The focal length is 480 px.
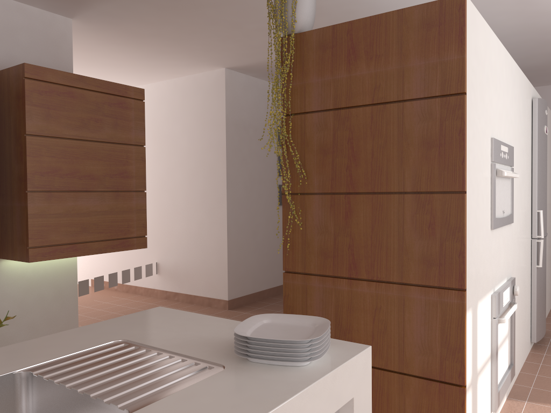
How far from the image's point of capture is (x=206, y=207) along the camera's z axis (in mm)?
5092

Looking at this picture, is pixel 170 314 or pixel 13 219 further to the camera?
pixel 13 219

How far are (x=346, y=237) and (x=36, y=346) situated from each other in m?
1.39

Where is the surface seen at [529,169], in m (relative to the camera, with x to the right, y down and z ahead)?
(1.85, -0.27, 3.48)

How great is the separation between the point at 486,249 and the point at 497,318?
0.39 m

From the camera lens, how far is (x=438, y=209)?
2.00m

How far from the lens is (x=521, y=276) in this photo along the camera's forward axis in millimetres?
3194

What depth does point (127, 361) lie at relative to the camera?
3.84 ft

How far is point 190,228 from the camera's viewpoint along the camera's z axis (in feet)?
17.2

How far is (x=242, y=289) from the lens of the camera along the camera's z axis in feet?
16.9

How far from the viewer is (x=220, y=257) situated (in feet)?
16.4

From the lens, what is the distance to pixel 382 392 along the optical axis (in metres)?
2.17

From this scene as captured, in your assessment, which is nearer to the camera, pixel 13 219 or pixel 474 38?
pixel 474 38

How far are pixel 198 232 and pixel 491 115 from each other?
137 inches

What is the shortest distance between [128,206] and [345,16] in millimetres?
2110

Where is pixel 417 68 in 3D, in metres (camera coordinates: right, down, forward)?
(0.61, -0.59, 2.03)

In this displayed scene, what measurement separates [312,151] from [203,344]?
1298 millimetres

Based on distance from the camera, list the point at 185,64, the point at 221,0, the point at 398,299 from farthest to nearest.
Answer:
1. the point at 185,64
2. the point at 221,0
3. the point at 398,299

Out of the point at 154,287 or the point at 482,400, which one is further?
the point at 154,287

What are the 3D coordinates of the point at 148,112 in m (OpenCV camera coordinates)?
(-1.49, -1.10, 5.58)

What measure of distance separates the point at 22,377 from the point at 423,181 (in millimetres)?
1612

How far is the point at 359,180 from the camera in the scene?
86.7 inches

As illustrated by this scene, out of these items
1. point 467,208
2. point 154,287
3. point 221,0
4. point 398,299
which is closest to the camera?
point 467,208
